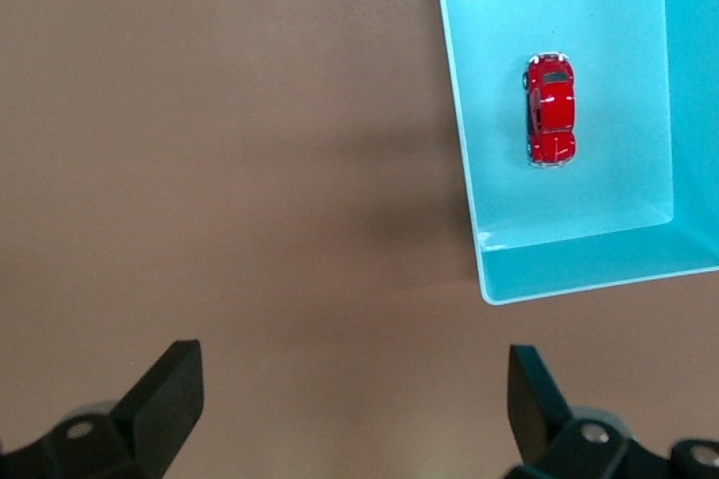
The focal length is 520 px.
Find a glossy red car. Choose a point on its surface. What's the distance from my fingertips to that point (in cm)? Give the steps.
Where the fingertips would meet: at (360, 358), depth ≈ 16.4 cm
Glossy red car: at (548, 77), depth ≈ 49.7 cm
Forward = object depth - fingertip depth = 49.7 - 16.4 = 33.3 cm
Right of the fingertips ≈ 15.8 cm
Down from the fingertips ≈ -14.6 cm
Straight-line distance = sqrt(forward^2 + right^2 + down^2) = sqrt(33.3^2 + 15.8^2 + (-14.6)^2) = 39.6 cm
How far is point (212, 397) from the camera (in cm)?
61.8
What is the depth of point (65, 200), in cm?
55.9
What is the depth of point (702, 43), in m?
0.467
